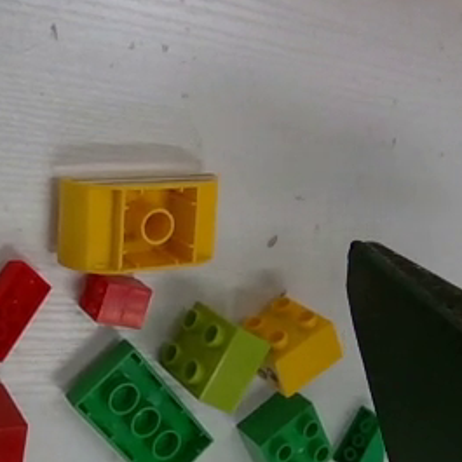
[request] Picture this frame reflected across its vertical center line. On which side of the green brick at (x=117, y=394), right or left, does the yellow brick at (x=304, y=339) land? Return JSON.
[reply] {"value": "left"}
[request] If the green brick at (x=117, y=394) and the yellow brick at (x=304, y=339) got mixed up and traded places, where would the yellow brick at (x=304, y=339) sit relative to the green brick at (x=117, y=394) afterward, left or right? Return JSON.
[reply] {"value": "left"}
